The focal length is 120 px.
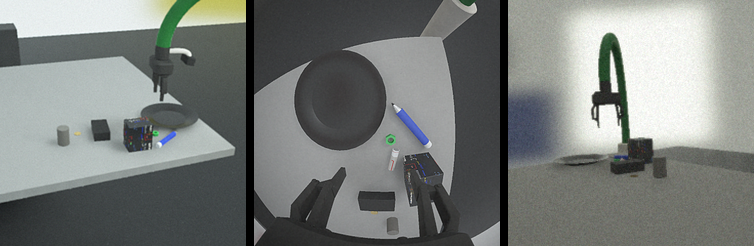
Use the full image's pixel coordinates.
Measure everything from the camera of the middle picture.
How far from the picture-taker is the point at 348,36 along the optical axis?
0.893m

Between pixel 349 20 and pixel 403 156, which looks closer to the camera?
pixel 403 156

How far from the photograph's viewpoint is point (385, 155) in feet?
0.842

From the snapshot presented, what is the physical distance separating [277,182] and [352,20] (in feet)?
4.302

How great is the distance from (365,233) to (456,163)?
47.32 inches

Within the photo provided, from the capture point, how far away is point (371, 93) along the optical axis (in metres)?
0.219

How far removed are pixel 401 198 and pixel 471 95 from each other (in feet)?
3.902

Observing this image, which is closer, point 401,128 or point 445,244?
point 445,244

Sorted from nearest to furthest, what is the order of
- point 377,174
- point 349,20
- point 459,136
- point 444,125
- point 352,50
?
point 352,50 < point 444,125 < point 377,174 < point 349,20 < point 459,136

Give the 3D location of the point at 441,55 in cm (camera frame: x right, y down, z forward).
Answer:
(13.3, -14.1, 20.1)

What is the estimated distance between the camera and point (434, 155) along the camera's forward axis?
0.250 meters

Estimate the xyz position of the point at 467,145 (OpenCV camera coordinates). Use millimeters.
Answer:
(971, 251, 1048)

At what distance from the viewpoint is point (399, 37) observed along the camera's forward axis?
2.852 ft

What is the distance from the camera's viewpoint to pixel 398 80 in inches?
8.70

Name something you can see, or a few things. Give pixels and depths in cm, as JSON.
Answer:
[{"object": "plate", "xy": [340, 100], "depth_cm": 23.2}, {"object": "marker", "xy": [411, 126], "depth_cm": 22.2}, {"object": "cylinder", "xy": [392, 226], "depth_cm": 27.1}, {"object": "coin", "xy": [374, 213], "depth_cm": 30.4}, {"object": "battery", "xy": [393, 159], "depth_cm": 24.2}, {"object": "nut", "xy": [392, 141], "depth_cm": 24.3}]

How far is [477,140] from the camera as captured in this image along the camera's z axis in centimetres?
102.7

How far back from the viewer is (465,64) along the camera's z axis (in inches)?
34.05

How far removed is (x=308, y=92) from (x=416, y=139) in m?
0.254
